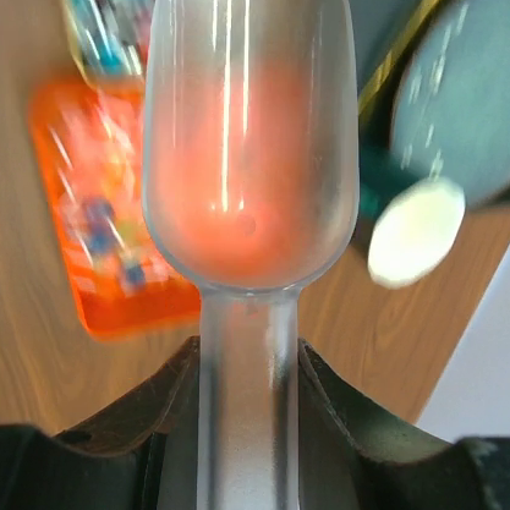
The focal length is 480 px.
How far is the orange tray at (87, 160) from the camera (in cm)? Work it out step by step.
True span ≈ 19.0 cm
Edges: (77, 76), (145, 329)
Span in the image = √((145 - 77)² + (329 - 76)²) = 262 px
Distance = focal length · true span / span in the image = 480 · 19.0 / 262 = 34.8 cm
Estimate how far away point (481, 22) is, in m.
0.390
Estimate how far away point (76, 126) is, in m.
0.327
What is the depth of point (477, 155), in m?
0.476
